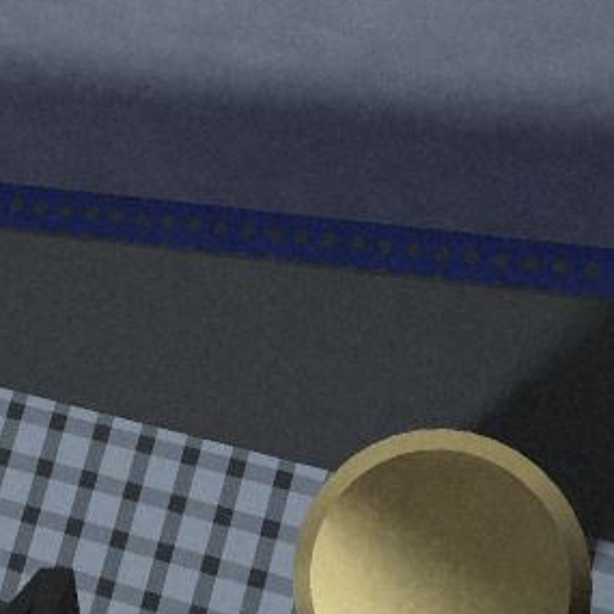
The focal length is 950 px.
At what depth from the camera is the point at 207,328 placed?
32.1cm

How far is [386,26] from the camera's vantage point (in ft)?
2.464

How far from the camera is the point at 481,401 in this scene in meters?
0.300

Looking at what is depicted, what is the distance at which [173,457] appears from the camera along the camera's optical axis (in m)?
0.313

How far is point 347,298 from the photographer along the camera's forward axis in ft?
1.035

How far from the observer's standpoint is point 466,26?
0.730 meters

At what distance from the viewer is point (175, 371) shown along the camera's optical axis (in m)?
0.320

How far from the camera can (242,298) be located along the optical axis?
1.056 feet

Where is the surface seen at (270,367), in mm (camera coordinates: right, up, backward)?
(-12, -20, -315)
